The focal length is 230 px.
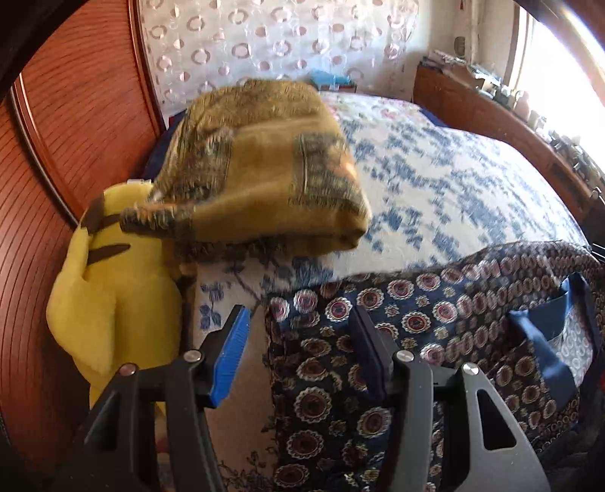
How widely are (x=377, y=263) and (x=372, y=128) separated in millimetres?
246

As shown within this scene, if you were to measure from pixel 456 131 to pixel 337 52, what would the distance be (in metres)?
1.756

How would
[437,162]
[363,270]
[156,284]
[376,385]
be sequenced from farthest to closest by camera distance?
[156,284]
[437,162]
[363,270]
[376,385]

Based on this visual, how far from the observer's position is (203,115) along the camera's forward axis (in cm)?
23.8

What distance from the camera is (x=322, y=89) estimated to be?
1.505 m

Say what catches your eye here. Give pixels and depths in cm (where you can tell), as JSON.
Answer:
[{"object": "yellow plush toy", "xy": [114, 288], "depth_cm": 24.4}, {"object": "folded mustard-yellow blanket", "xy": [265, 163], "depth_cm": 16.7}, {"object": "reddish wooden panel", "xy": [76, 125]}]

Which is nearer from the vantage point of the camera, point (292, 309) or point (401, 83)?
point (292, 309)

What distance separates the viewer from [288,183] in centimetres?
14.2

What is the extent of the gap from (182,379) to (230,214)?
0.320 feet

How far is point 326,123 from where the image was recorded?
20.7 centimetres

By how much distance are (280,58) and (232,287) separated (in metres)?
2.000

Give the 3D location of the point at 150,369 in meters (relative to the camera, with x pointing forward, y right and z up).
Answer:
(0.065, -0.056, -0.045)

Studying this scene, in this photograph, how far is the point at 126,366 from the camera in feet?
0.200

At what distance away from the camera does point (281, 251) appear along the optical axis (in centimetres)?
16.9

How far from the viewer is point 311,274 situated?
16.1 cm

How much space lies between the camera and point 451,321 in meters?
0.122

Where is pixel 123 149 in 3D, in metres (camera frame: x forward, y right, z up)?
(0.594, -0.641, 0.366)

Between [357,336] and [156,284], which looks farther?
[156,284]
